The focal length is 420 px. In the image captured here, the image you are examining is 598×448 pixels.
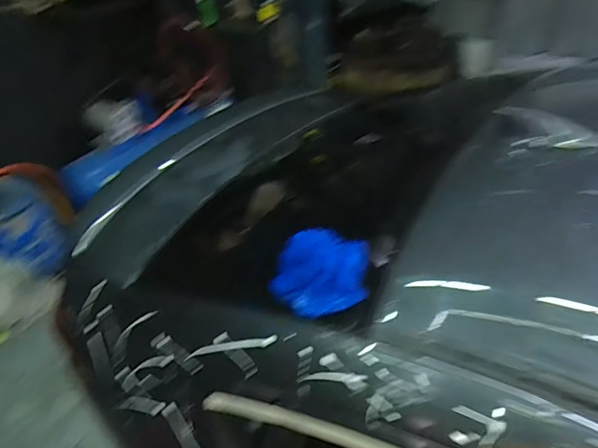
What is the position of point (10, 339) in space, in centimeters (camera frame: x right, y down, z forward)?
(-150.6, 60.3, 220.2)

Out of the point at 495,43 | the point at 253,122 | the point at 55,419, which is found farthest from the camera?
the point at 495,43

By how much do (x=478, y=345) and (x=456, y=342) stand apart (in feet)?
0.086

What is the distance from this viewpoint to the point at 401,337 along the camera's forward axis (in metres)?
0.559

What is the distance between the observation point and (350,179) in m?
2.294

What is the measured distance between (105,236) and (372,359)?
876 millimetres

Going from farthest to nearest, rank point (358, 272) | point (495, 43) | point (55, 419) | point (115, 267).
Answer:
point (495, 43) > point (55, 419) > point (115, 267) > point (358, 272)

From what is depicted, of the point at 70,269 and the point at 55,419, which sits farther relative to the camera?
the point at 55,419

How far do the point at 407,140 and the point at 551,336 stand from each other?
70.33 inches

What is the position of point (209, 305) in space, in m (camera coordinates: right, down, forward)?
(-0.180, 0.166, 0.855)

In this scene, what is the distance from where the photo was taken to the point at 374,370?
0.545 m

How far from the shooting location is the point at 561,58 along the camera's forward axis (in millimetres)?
2065

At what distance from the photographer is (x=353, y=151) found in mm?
2224

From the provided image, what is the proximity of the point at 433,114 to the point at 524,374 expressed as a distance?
1801 mm

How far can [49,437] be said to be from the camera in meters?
1.850

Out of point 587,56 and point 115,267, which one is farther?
point 587,56

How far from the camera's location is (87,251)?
1.100 metres

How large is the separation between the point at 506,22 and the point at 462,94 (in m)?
0.473

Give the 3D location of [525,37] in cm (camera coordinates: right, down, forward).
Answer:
(113.0, -93.1, 210.4)

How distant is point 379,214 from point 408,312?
5.869 feet

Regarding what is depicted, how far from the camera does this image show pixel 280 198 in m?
2.213

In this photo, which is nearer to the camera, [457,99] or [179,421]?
[179,421]

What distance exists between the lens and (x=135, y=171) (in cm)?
132.9
